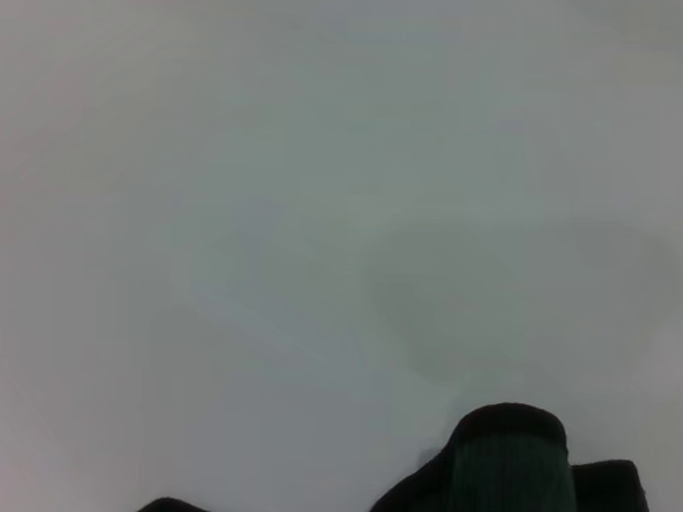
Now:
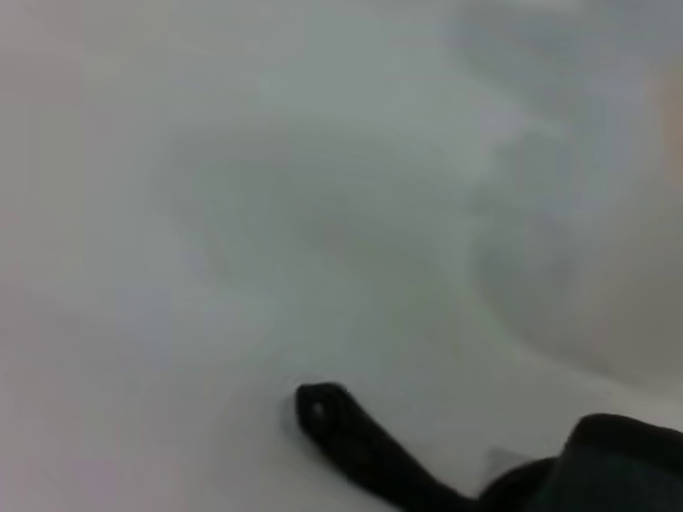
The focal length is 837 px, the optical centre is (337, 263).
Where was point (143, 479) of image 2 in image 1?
[575, 51]
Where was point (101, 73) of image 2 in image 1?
out of view
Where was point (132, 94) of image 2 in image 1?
out of view
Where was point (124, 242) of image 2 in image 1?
out of view
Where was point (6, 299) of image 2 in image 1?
out of view
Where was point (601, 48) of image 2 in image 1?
out of view
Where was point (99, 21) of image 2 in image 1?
out of view
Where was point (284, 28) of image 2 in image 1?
out of view
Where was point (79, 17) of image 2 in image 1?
out of view
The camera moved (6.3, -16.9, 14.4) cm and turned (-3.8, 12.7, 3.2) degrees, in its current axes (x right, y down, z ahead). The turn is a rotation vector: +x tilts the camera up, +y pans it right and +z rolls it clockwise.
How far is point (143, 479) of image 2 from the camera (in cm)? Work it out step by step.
Match in image 1: (575, 51)
Lens distortion: small
With the camera's turn undone = (575, 51) rotated by (3.8, -12.7, -3.2) degrees = (373, -8)
Disparity in y = -8 - 479 = -487 px
Pixels from centre = -8 - 263 = -271 px
Depth = (focal length * move down - pixels from centre * move ahead) / disparity = (837 * (-16.9) - (-271) * 14.4) / (-487) = (-14145.3 - (-3902.4)) / (-487) = -10242.9 / (-487) = 21.0 cm
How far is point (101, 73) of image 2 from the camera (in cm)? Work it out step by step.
Match in image 1: out of view, so can't triangulate
Depth by eye: about 28.6 cm
